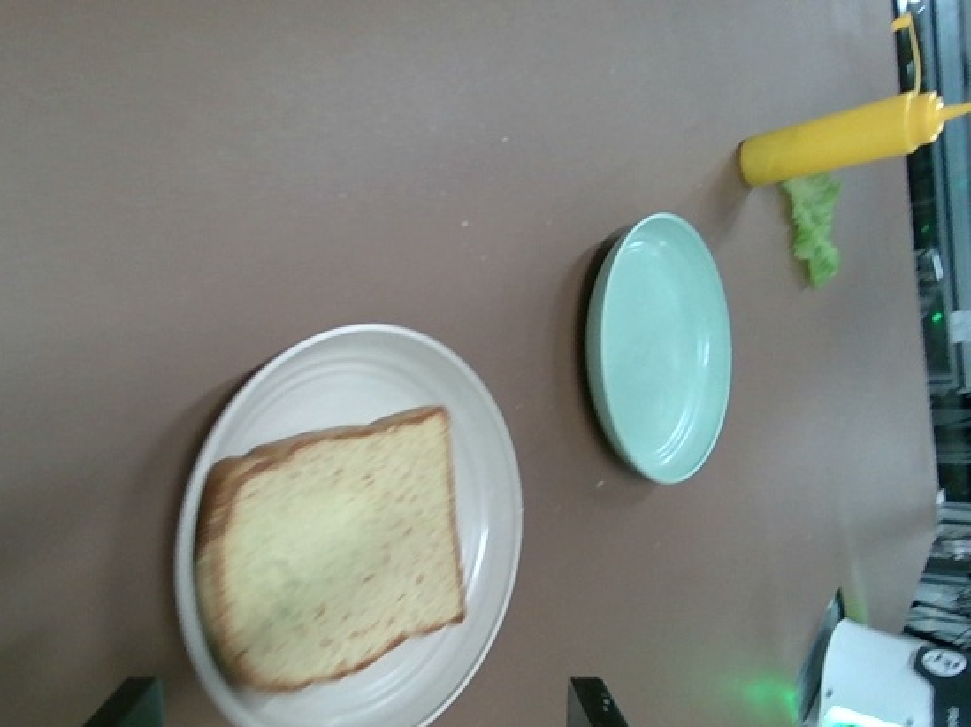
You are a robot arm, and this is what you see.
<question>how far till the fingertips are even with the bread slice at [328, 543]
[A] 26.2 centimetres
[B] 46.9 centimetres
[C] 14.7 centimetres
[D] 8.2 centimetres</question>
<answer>[C] 14.7 centimetres</answer>
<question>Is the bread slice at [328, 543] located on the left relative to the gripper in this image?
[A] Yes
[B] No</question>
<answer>[A] Yes</answer>
